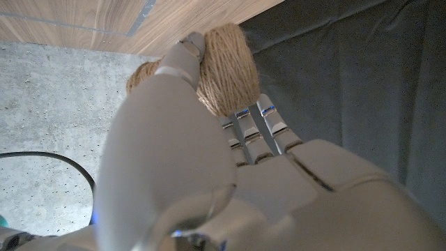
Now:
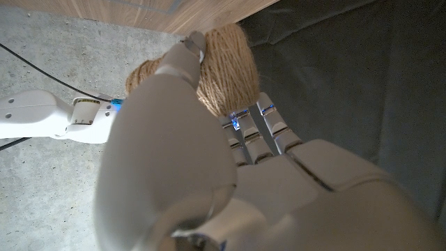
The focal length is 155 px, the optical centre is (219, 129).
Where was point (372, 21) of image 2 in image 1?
[322, 44]
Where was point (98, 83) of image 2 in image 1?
[49, 113]
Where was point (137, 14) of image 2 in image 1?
[93, 38]
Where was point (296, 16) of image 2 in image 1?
[256, 38]
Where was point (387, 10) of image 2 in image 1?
[332, 34]
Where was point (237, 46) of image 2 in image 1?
moved
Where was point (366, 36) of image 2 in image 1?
[318, 57]
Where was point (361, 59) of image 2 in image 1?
[317, 78]
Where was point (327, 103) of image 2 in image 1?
[293, 119]
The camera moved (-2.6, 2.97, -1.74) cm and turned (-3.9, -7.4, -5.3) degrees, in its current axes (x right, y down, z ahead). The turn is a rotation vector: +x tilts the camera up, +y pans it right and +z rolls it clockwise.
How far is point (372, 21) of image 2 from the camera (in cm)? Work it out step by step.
Match in image 1: (322, 44)
Lens distortion: small, but non-square pixels can throw off triangulation
Depth by eye ≈ 30.2 cm
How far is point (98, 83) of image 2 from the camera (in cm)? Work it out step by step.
Match in image 1: (49, 113)
Lens distortion: small
Corrected for the turn = (49, 113) rotated by (3.9, 7.4, 5.3) degrees = (89, 92)
Disparity in x = 89 - 98 = -9 px, too small to triangulate
Depth by eye ≈ 65.8 cm
